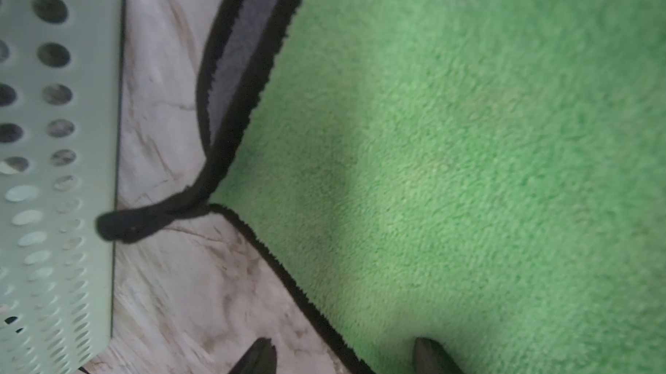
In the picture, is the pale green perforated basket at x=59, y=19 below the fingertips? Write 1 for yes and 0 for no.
0

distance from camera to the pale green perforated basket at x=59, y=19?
about 80 mm

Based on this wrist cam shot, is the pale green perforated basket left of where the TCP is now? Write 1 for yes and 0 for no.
1

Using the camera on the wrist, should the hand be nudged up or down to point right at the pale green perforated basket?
up

